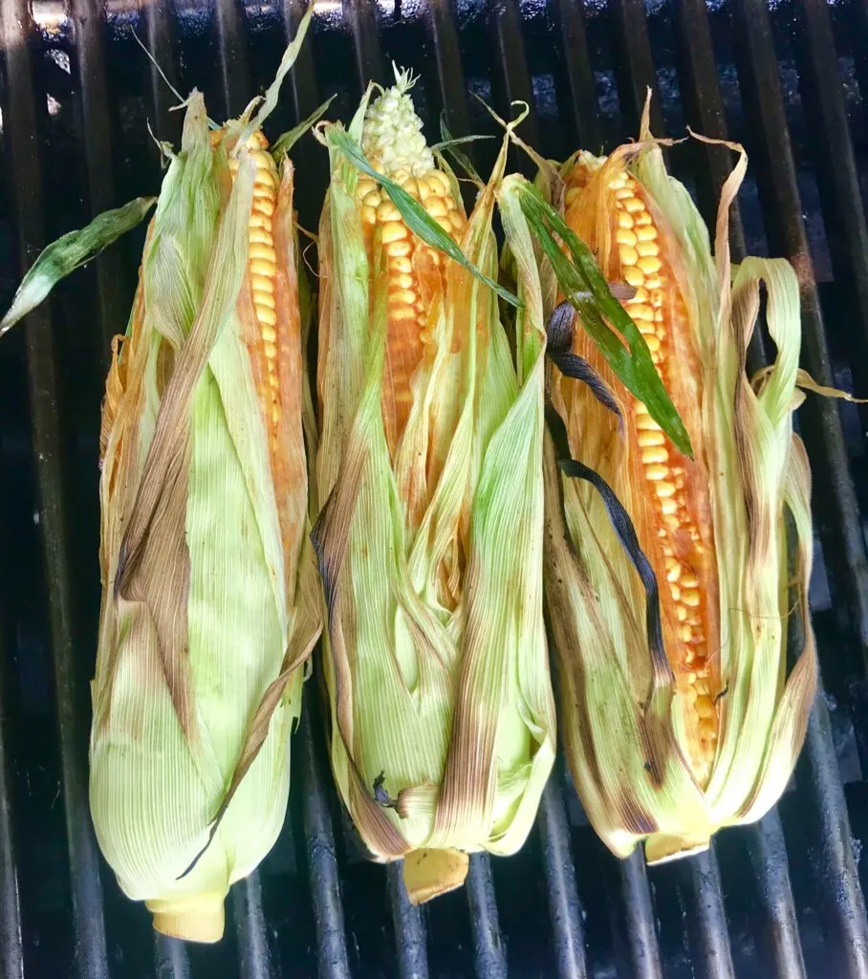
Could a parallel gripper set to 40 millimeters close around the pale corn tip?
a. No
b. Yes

b

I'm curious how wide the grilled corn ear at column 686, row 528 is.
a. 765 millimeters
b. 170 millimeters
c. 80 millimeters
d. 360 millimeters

c

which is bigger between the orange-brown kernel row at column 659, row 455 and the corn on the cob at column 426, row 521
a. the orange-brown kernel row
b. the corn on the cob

b

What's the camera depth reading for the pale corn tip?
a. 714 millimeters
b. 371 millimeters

b

